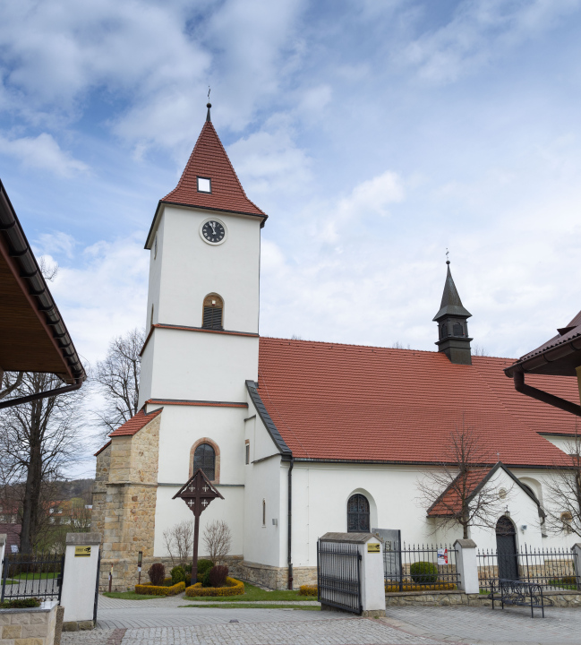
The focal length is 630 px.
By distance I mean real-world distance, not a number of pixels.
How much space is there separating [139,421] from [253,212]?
30.6ft

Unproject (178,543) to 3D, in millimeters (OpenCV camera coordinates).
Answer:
(-3654, 7206, 20422)

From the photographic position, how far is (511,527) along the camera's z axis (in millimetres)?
20594

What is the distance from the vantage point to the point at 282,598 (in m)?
17.0

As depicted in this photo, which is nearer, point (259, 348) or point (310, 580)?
point (310, 580)

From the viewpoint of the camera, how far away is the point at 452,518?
791 inches

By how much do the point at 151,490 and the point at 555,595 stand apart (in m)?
12.5

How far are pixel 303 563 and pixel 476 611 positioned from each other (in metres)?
6.76

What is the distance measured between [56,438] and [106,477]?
888 cm

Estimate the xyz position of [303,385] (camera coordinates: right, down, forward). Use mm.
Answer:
(517, 2431, 24094)

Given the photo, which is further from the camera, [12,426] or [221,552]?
[12,426]

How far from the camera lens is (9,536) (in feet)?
124

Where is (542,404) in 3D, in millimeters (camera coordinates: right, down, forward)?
(10949, 3553, 27125)

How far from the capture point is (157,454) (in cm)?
2136

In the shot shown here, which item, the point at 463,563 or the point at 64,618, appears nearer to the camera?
the point at 64,618

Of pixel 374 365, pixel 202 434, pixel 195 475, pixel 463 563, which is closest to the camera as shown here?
pixel 463 563

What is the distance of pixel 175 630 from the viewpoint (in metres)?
11.1

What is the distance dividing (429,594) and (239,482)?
30.6ft

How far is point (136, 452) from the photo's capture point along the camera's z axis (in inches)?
821

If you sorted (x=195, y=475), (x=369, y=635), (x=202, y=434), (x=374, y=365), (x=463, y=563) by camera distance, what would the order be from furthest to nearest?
(x=374, y=365)
(x=202, y=434)
(x=195, y=475)
(x=463, y=563)
(x=369, y=635)

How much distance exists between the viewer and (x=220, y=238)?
971 inches

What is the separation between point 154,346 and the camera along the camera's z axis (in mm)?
22625

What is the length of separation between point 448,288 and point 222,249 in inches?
469
